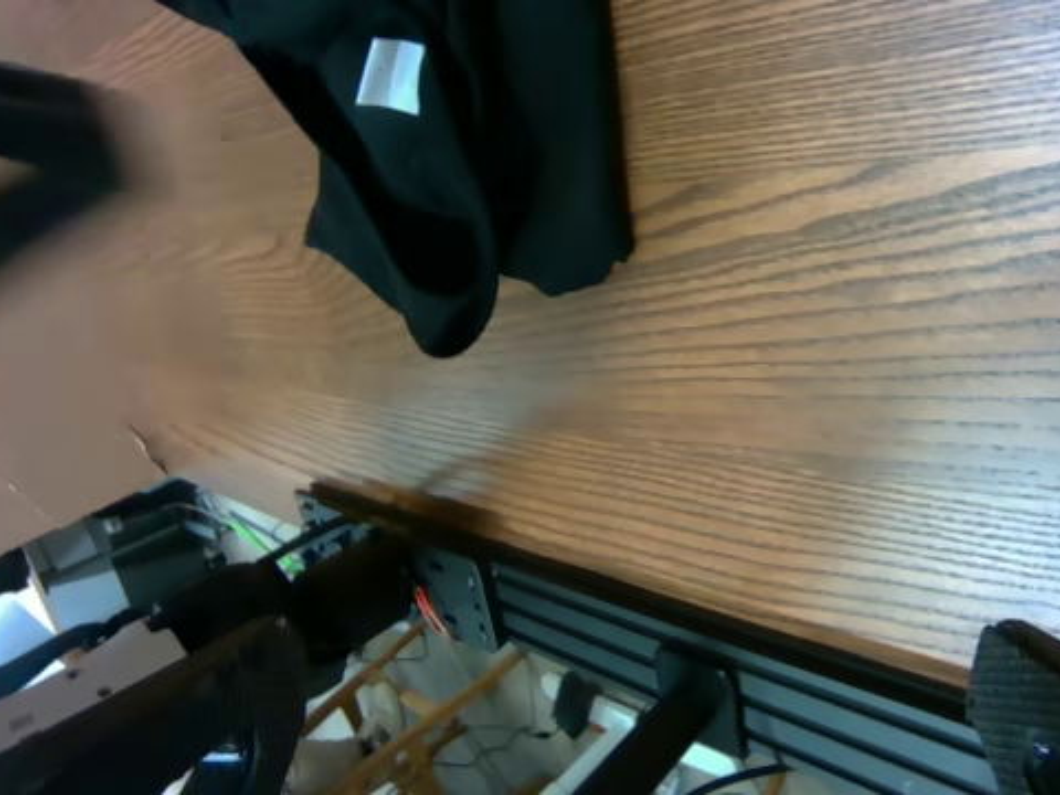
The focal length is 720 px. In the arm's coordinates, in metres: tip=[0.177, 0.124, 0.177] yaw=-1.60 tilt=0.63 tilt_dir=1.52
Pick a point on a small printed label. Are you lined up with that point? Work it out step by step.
Small printed label: pixel (396, 56)
Spot straight below the gripper: (984, 314)
Error right in the image: about -0.220 m
Error up in the image: about 0.078 m
Image right, in the arm's axes = (cos(yaw), sin(yaw)) = (cos(-1.60), sin(-1.60)) = (-0.029, -1.000)
Image up, in the arm's axes = (-sin(yaw), cos(yaw)) = (1.000, -0.029)
Move = error right * image right + error up * image up = -0.220 * (-0.029, -1.000) + 0.078 * (1.000, -0.029) = (0.084, 0.218) m
Goal = tip + move = (0.177, 0.124) + (0.084, 0.218) = (0.261, 0.342) m
Distance to move = sqrt(0.084^2 + 0.218^2) = 0.234 m
Lined up (within 0.02 m)? 0.234 >= 0.02, so no
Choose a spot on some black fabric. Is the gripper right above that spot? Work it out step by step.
Black fabric: pixel (471, 195)
Spot straight below the gripper: (984, 314)
Error right in the image: about -0.188 m
Error up in the image: about 0.027 m
Image right, in the arm's axes = (cos(yaw), sin(yaw)) = (cos(-1.60), sin(-1.60)) = (-0.029, -1.000)
Image up, in the arm's axes = (-sin(yaw), cos(yaw)) = (1.000, -0.029)
Move = error right * image right + error up * image up = -0.188 * (-0.029, -1.000) + 0.027 * (1.000, -0.029) = (0.032, 0.187) m
Goal = tip + move = (0.177, 0.124) + (0.032, 0.187) = (0.209, 0.311) m
Distance to move = sqrt(0.032^2 + 0.187^2) = 0.190 m
Lined up (within 0.02 m)? 0.190 >= 0.02, so no
